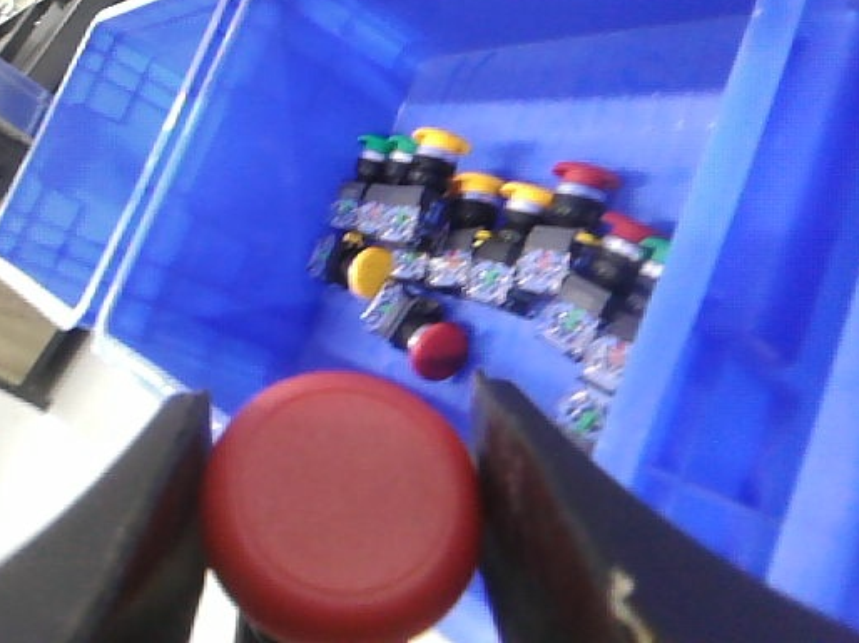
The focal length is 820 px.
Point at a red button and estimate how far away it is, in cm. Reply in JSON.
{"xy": [346, 501], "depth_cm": 9.5}
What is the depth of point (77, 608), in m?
0.066
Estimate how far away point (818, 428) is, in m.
0.191
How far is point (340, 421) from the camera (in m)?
0.101
